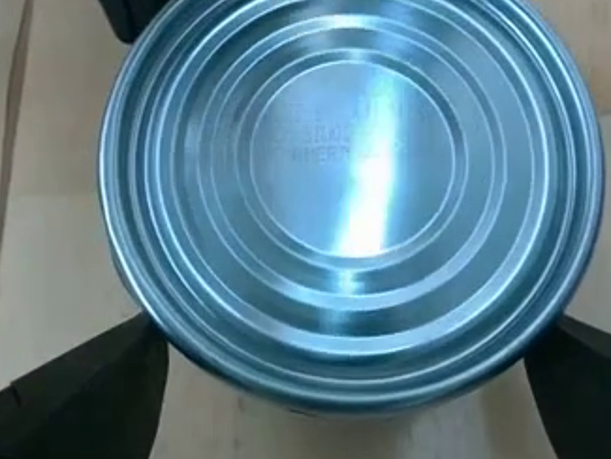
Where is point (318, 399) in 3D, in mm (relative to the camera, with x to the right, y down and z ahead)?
(2, 24, 87)

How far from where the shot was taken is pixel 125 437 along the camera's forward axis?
0.086 m

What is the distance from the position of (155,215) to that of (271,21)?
3.9 centimetres

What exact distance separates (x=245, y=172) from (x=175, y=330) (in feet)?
0.091

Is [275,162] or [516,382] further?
[516,382]

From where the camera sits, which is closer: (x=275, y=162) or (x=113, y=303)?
(x=275, y=162)

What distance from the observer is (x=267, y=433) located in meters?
0.119

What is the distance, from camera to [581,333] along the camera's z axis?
95mm

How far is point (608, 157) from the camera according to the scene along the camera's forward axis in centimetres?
13.9

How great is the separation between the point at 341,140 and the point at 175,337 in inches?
1.62

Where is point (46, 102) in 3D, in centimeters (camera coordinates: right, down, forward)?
(-6.4, -3.1, 14.9)

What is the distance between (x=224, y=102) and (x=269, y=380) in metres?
0.046

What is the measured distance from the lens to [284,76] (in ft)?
0.339

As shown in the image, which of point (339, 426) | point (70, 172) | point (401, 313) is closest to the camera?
point (401, 313)

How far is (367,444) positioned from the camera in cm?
11.8

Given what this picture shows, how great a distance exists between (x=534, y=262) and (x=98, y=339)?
0.066m

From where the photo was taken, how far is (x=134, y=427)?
0.089 metres

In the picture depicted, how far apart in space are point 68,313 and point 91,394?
60mm

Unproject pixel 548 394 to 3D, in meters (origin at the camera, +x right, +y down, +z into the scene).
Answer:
(0.039, 0.027, 0.100)

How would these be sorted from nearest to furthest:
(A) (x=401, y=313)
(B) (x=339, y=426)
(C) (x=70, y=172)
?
(A) (x=401, y=313) < (B) (x=339, y=426) < (C) (x=70, y=172)

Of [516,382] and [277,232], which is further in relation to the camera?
[516,382]

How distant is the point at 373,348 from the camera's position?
0.089 m

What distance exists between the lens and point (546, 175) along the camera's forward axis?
0.095 metres
